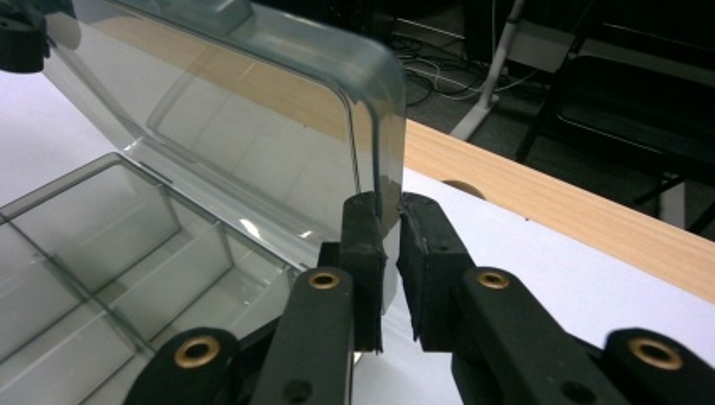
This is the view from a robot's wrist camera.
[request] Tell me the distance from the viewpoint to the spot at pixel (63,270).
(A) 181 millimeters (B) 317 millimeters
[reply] A
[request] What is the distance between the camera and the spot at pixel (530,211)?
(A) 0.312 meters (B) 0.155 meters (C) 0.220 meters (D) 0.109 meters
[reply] A
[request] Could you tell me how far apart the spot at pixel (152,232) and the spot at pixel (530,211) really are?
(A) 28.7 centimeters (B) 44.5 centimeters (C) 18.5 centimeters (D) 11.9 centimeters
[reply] A
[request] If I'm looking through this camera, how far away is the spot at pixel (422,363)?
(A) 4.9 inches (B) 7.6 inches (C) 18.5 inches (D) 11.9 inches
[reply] B
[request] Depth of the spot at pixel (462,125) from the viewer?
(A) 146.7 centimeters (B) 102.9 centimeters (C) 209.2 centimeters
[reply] A
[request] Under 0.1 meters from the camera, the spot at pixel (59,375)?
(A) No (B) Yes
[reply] A
